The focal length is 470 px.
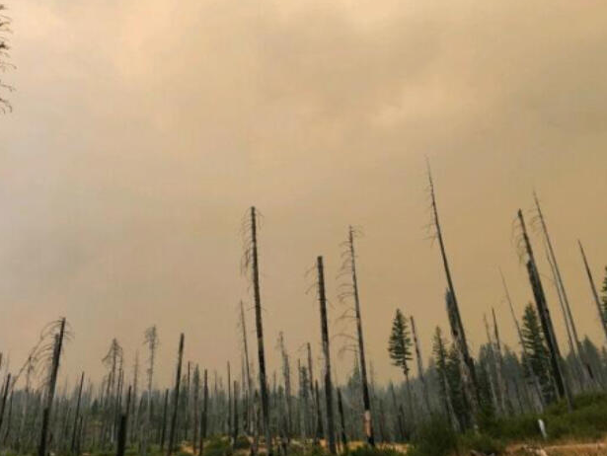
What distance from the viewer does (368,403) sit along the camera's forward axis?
27.3 meters

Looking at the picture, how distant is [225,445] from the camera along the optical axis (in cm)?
5581

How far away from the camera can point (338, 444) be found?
44.4 meters

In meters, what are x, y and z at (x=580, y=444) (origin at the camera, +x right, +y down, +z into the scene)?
(8.41, 6.65, 19.45)

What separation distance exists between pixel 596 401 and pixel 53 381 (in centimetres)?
3070

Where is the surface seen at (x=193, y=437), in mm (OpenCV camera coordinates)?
(-17763, 29824, 73072)

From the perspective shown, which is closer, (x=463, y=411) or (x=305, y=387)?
(x=463, y=411)

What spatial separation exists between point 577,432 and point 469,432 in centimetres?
401

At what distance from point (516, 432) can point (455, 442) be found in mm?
7368

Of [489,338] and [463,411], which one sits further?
[489,338]

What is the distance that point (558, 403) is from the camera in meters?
33.3

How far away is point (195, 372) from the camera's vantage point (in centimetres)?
6373

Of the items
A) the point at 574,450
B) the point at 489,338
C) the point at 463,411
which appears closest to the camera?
the point at 574,450

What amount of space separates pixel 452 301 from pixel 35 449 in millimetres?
69746

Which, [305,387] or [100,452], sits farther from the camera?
[305,387]

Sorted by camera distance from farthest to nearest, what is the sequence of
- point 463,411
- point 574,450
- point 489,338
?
point 489,338, point 463,411, point 574,450

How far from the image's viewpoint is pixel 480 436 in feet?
63.5

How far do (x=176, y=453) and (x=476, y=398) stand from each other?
3528 centimetres

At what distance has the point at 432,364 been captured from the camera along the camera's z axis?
8122cm

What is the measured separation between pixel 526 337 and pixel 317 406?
102 ft

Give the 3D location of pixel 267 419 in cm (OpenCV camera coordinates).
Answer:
(-230, 871, 2422)

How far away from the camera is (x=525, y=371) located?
6280 centimetres

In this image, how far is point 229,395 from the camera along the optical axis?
225 ft
